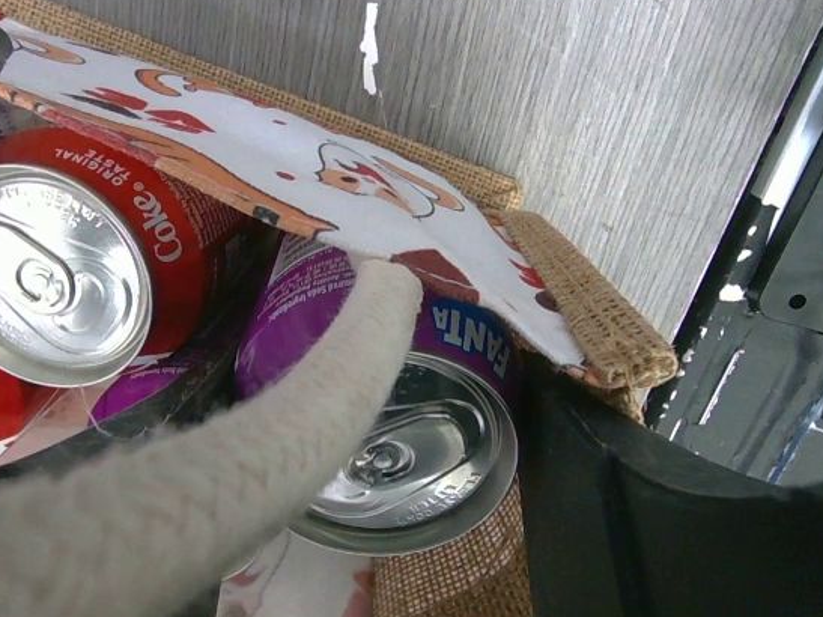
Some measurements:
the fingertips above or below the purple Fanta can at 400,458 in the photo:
above
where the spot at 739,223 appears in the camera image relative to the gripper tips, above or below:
above
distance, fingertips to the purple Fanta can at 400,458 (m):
0.04
